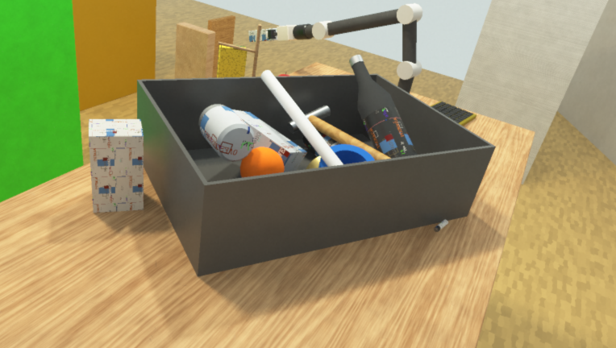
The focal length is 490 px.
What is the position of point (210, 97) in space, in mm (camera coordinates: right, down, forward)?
(-211, -164, 1058)

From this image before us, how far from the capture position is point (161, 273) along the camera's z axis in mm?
756

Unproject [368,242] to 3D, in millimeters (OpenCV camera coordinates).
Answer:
(112, 127, 921)

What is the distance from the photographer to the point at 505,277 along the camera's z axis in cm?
246.5

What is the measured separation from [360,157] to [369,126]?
10.7cm

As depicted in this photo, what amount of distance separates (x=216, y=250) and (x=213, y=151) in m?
0.405

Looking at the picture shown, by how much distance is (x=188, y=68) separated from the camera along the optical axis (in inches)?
98.70

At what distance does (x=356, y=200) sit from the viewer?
85.8cm

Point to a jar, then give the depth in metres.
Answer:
[226, 133], 0.837 metres

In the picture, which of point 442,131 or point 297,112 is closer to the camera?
point 297,112

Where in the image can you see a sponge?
(231,62)

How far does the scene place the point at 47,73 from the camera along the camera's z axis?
2017 mm

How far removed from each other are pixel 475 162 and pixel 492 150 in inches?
1.71

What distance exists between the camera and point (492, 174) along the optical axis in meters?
1.265

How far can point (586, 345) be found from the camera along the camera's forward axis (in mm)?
2148

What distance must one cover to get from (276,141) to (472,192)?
42.1 cm

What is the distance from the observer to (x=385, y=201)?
2.950ft

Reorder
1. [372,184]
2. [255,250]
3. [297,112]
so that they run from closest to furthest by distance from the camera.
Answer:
[255,250]
[372,184]
[297,112]

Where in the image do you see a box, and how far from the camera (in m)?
[116, 164], 0.822 m

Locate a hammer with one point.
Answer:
(334, 132)

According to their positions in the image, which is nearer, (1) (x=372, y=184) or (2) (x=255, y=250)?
(2) (x=255, y=250)
